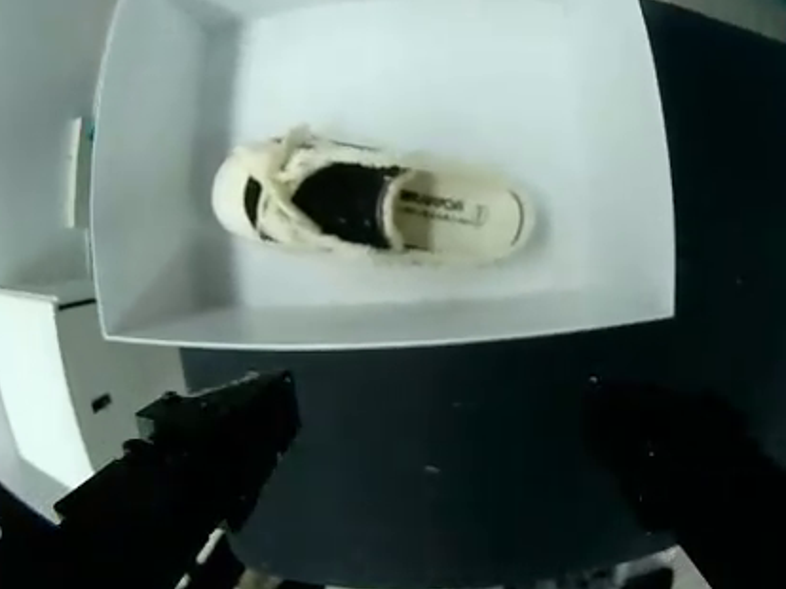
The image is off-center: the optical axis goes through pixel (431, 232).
**so where's the white shoebox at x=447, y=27 relative to the camera? x, y, z please, in cm, axes x right, y up, z forward.**
(0.2, 20.2, 33.9)

**What are the coordinates, in cm, of the shoe in a camera-centered frame with axes x right, y up, z forward?**
(-10.3, 3.8, 27.7)

